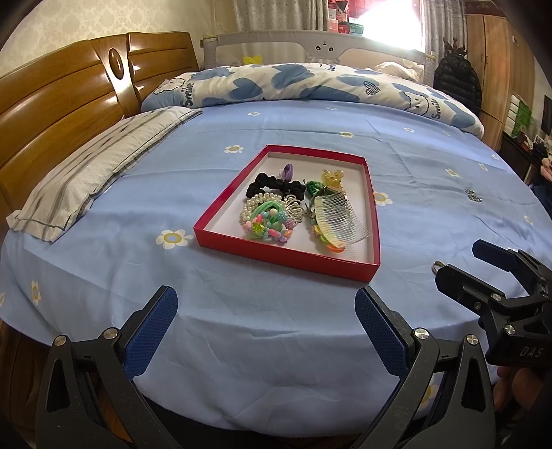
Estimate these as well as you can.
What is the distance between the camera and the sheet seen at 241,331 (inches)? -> The sheet seen at 241,331 sits about 6.8 in away.
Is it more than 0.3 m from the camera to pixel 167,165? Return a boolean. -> True
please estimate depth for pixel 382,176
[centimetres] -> 37.8 cm or so.
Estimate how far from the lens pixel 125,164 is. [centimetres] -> The depth is 45.6 cm.
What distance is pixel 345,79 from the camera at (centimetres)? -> I'd say 77.4 cm.
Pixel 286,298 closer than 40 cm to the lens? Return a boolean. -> True
